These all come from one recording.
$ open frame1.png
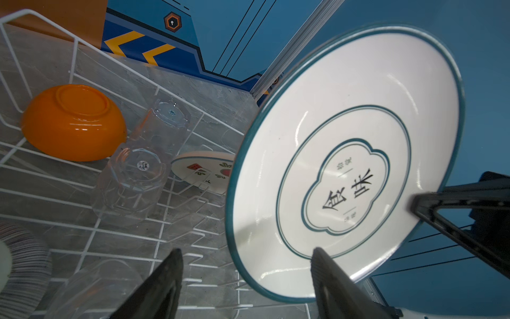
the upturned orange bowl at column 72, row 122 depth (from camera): 8.9 inches
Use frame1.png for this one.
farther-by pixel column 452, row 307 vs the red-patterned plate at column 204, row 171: 7.9 inches
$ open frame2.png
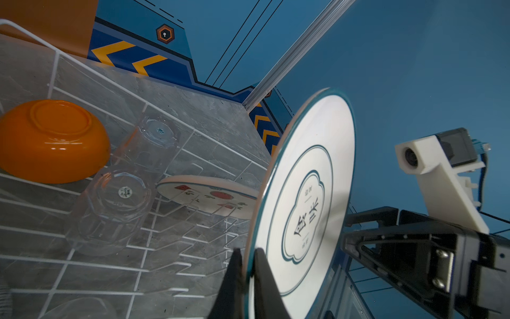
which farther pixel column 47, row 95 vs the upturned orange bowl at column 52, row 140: Pixel column 47, row 95
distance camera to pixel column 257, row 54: 25.8 inches
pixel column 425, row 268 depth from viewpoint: 5.7 inches
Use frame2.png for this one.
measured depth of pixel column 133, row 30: 16.3 inches
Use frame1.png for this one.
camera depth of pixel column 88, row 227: 9.3 inches
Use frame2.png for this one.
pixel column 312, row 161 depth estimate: 5.6 inches
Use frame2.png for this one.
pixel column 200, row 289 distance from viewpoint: 12.0 inches
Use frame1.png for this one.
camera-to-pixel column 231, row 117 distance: 24.2 inches
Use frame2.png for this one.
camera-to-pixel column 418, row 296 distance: 5.6 inches
